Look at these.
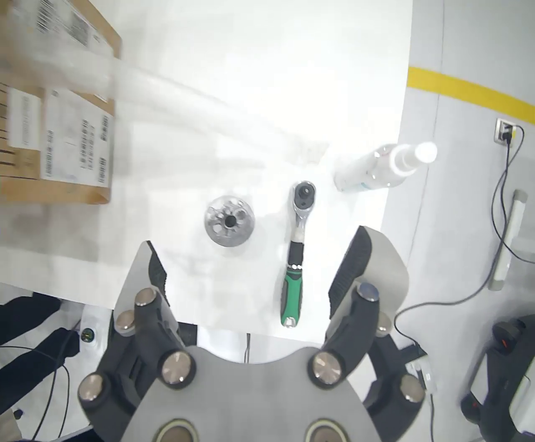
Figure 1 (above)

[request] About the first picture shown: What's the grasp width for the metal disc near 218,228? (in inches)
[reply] Around 2.3 in.
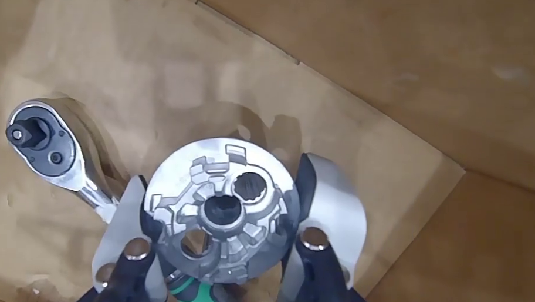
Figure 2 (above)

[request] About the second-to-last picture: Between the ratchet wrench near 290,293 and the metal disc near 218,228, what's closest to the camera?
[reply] The metal disc.
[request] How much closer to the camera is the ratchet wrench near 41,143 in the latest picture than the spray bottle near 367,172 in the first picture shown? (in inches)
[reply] 2.1 in.
